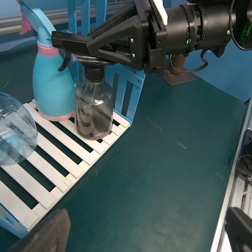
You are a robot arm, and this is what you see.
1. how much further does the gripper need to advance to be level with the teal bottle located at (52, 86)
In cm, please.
22.7 cm.
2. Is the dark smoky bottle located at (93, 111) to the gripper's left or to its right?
Left.
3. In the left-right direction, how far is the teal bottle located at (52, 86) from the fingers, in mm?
Left: 175 mm.
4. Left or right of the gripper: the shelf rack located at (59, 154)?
Left.
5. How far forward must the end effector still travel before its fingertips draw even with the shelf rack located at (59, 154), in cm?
18.6 cm.
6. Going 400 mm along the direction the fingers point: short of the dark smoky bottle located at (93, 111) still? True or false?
False.
